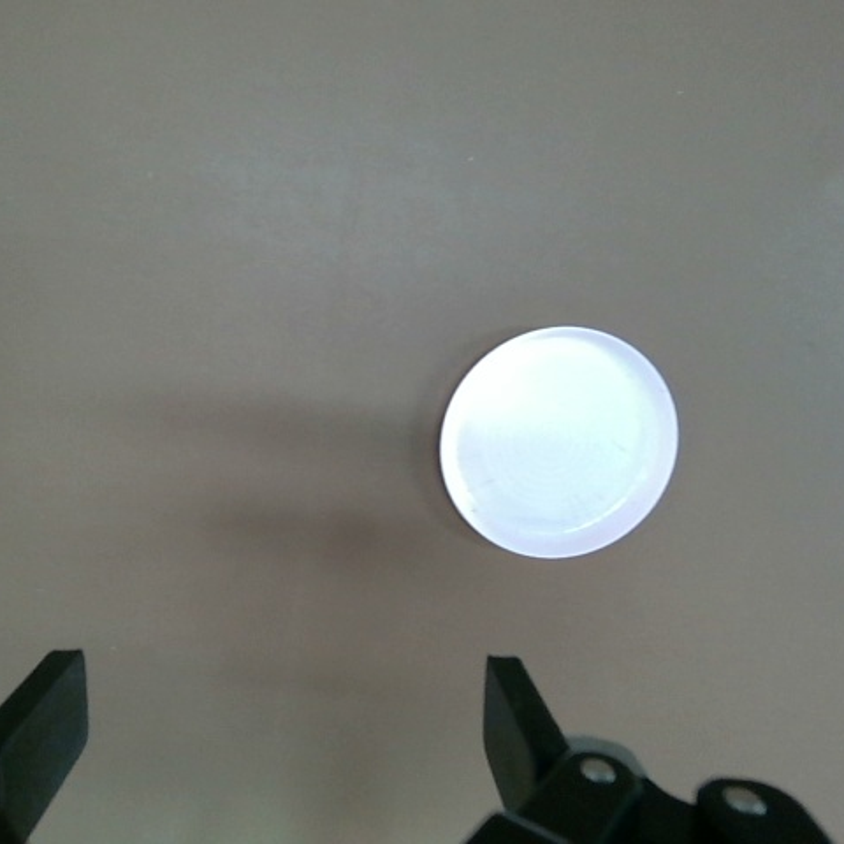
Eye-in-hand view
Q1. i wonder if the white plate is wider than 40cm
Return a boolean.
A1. false

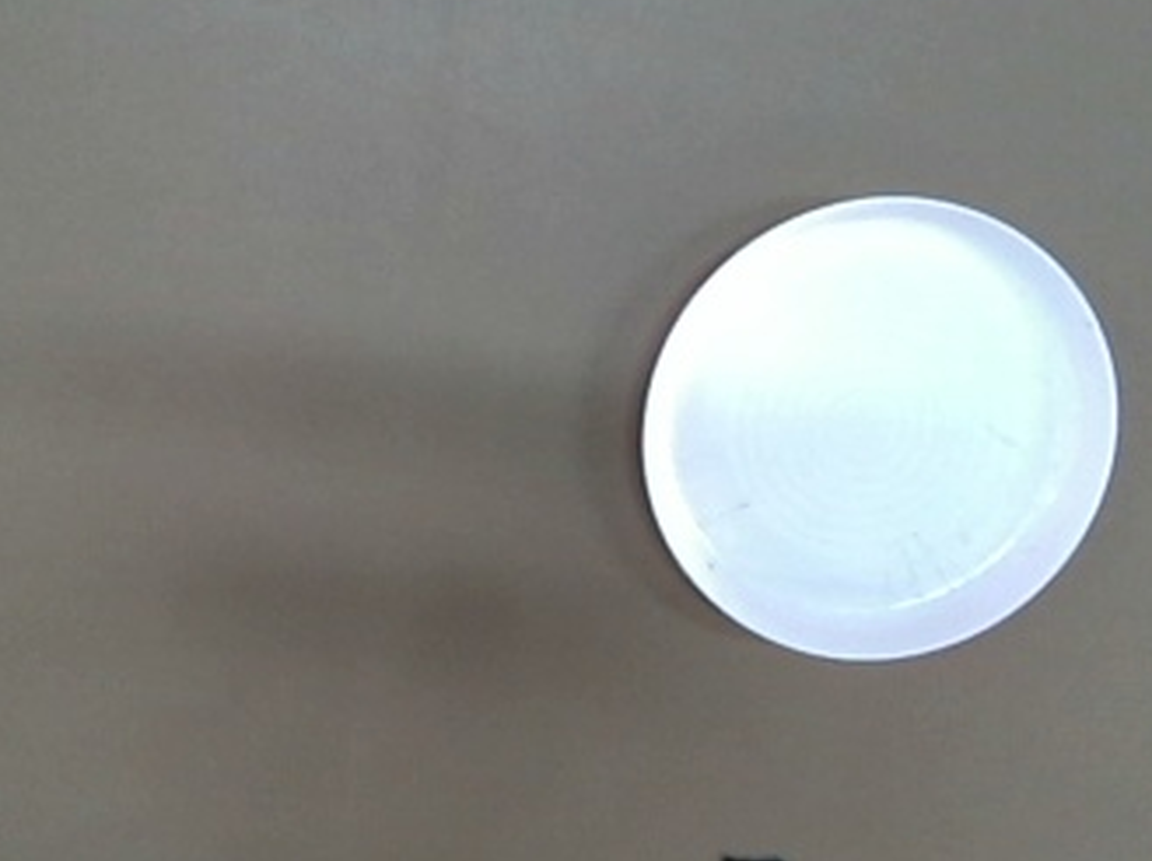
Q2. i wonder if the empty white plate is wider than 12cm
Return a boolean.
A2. true

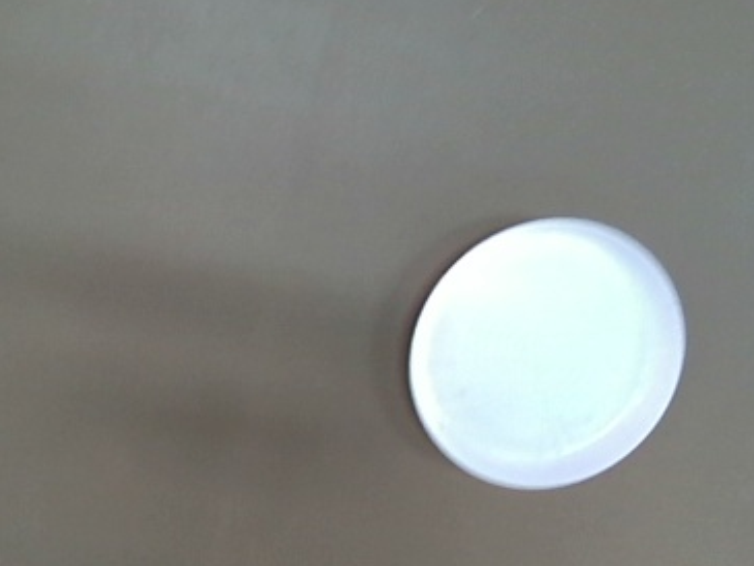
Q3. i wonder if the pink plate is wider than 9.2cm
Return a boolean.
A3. true

